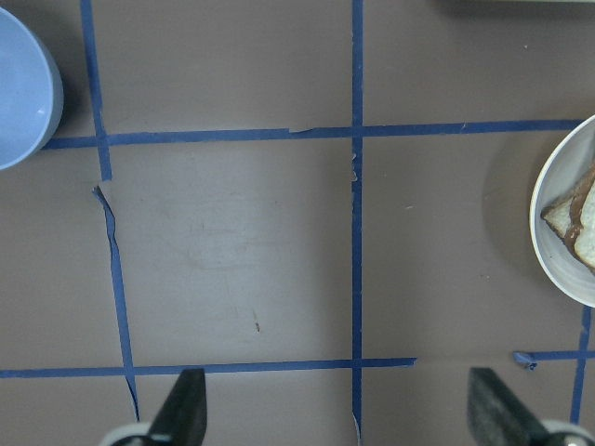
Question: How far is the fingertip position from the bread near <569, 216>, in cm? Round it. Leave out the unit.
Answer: 35

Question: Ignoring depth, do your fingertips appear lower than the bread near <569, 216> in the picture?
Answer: yes

